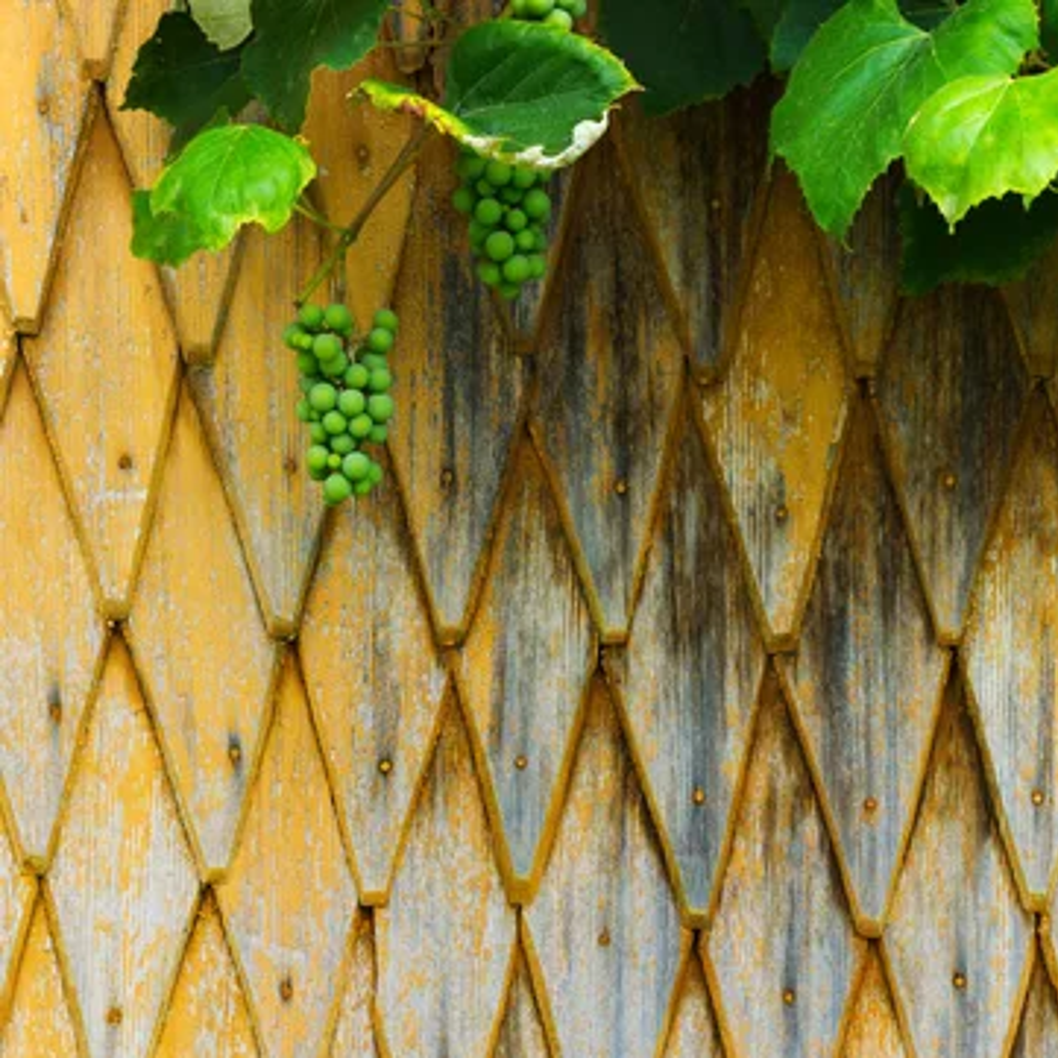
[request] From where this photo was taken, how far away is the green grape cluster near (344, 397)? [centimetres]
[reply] Roughly 154.6 centimetres
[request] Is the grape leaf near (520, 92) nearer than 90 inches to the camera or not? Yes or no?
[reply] Yes
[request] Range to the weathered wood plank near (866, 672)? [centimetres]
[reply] Roughly 169.6 centimetres
